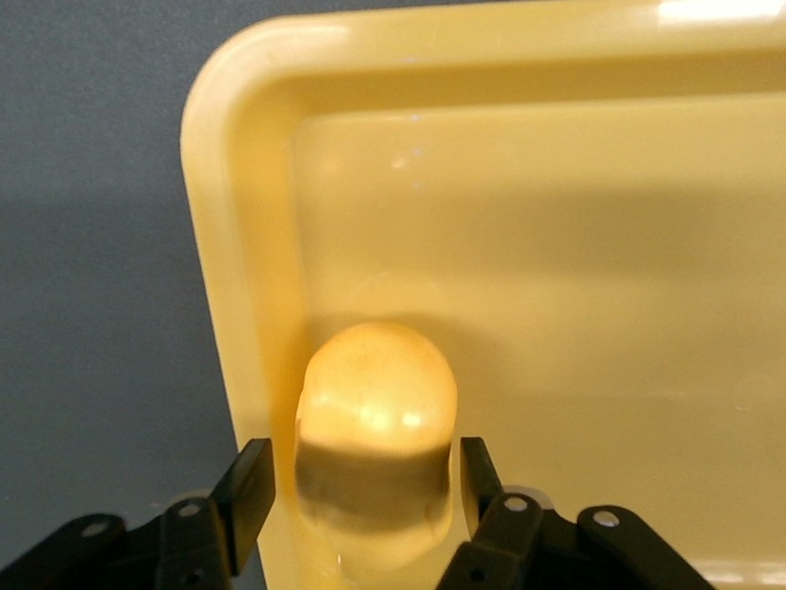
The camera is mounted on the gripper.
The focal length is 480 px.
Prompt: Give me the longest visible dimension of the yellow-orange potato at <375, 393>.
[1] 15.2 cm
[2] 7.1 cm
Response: 2

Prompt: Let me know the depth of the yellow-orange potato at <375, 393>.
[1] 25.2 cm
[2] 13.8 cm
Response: 2

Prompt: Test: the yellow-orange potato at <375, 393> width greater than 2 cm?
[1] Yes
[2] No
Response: 1

